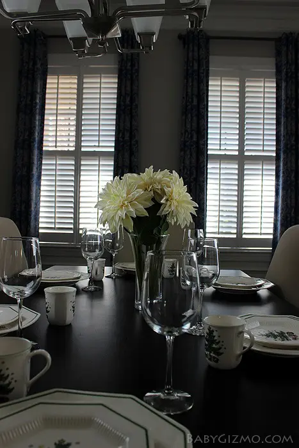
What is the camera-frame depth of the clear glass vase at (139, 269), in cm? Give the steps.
Edge pixels: (137, 236), (136, 309)
True size across the line of sight ≈ 20.3 cm
Size in the image = √((137 - 136)² + (309 - 236)²) = 73 px
Focal length ≈ 390 px
Depth = focal length × true size / size in the image = 390 × 20.3 / 73 = 108.5 cm
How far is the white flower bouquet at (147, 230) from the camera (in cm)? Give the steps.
Edge pixels: (96, 203), (140, 308)
True size across the line of sight ≈ 31.5 cm
Size in the image = √((140 - 96)² + (308 - 203)²) = 114 px
Depth = focal length × true size / size in the image = 390 × 31.5 / 114 = 107.8 cm
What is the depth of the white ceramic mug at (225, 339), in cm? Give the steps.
Edge pixels: (228, 315), (228, 369)
True size across the line of sight ≈ 10.3 cm
Size in the image = 369 - 315 = 54 px
Depth = focal length × true size / size in the image = 390 × 10.3 / 54 = 74.4 cm
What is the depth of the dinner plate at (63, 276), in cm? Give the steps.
Edge pixels: (41, 275), (80, 275)
True size across the line of sight ≈ 16.5 cm
Size in the image = 80 - 41 = 39 px
Depth = focal length × true size / size in the image = 390 × 16.5 / 39 = 165.0 cm
